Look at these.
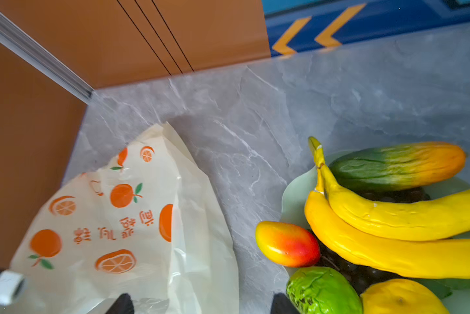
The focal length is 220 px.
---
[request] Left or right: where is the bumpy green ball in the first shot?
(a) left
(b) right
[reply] b
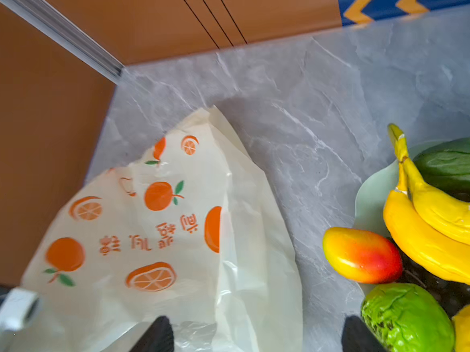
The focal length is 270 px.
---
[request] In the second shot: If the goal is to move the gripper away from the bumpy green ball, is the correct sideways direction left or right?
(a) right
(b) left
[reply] b
